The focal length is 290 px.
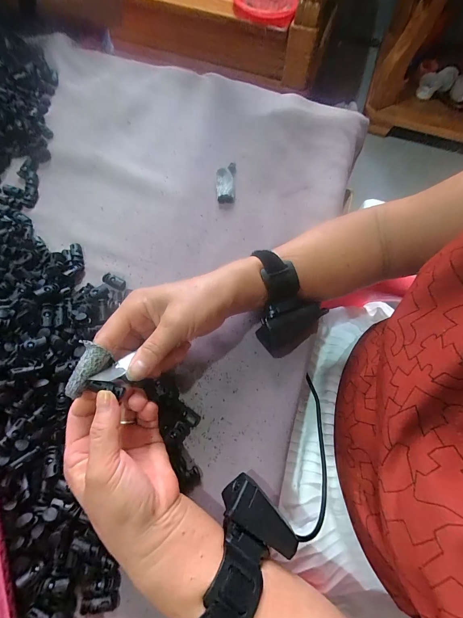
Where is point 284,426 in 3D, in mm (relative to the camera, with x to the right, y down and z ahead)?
(56, 123, 300)

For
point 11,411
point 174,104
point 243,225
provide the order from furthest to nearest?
point 174,104 > point 243,225 > point 11,411

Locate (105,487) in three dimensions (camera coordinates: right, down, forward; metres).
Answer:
(-0.087, 0.122, 0.197)

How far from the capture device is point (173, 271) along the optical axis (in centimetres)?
36.6

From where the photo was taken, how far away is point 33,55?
1.627 feet

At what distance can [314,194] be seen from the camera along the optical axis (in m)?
0.415

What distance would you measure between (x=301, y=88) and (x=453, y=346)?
1568mm

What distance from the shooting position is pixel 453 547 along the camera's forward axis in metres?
0.161

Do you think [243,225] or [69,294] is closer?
[69,294]

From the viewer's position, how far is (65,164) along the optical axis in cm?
41.6

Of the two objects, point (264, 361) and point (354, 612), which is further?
point (354, 612)

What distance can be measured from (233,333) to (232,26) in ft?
4.095

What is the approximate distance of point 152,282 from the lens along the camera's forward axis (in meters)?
0.360

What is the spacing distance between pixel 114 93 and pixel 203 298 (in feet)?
1.441

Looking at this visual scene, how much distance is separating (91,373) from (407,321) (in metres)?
0.259

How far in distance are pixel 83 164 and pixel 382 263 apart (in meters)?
0.431

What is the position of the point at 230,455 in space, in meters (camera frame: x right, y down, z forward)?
(-0.001, 0.149, 0.291)

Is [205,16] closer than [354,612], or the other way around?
[354,612]

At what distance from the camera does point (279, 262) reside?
11.35 inches

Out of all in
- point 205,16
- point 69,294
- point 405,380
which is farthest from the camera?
point 205,16

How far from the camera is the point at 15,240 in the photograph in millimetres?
354

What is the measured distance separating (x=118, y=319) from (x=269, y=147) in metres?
0.350

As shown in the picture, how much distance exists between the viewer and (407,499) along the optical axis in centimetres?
19.1
